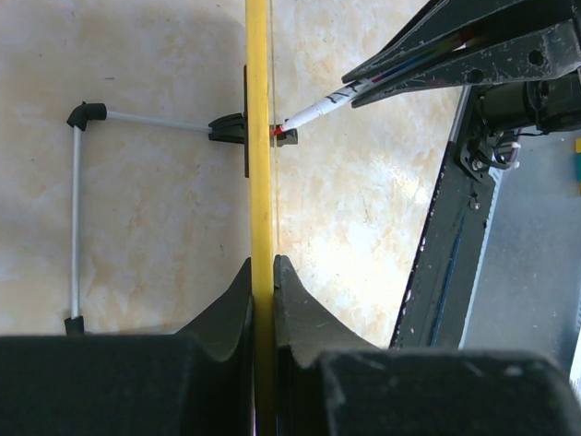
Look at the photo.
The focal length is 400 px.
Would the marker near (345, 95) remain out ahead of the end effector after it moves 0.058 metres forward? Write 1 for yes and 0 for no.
1
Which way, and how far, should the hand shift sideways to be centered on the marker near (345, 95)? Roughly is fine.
right by 0.05 metres
